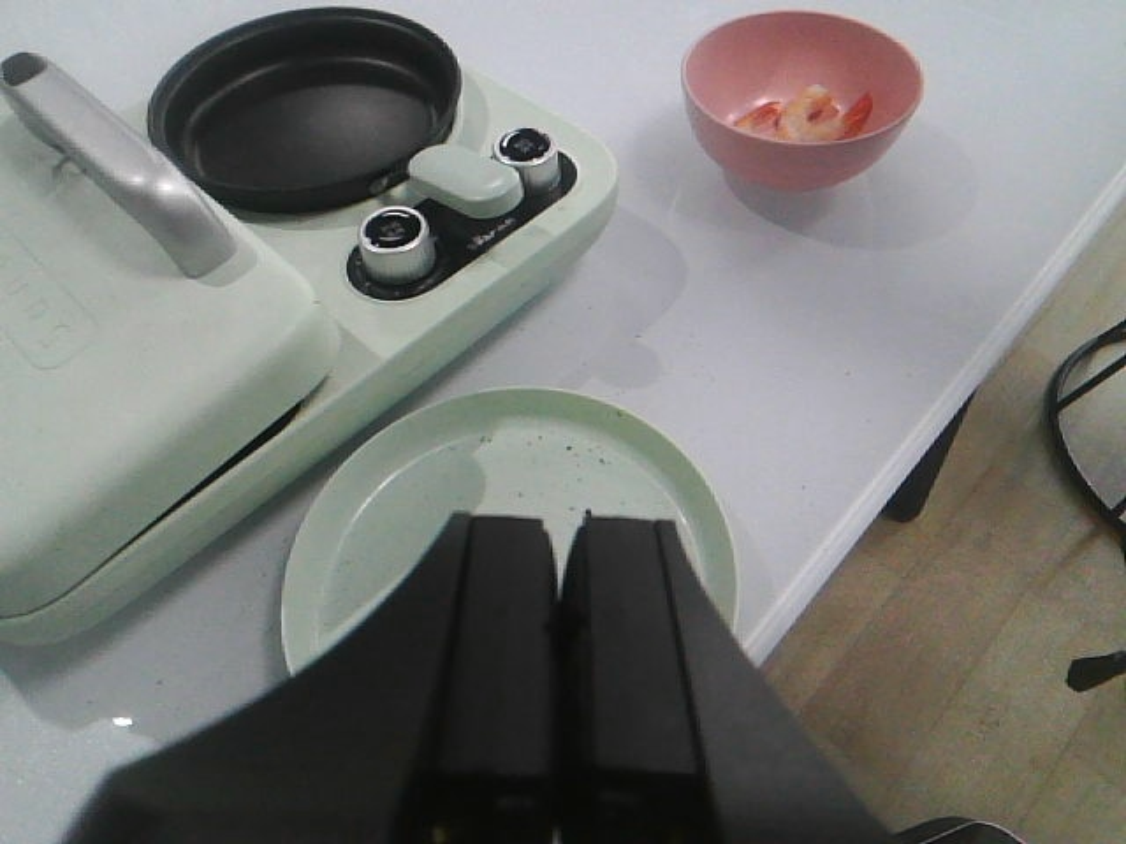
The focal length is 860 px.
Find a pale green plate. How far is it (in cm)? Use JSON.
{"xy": [553, 456], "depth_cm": 40.6}
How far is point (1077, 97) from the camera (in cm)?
56.8
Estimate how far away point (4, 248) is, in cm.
35.4
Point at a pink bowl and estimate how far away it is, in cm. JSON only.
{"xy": [752, 60], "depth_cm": 54.2}
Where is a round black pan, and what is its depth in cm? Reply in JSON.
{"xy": [303, 109], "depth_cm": 49.8}
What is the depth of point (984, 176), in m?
0.524
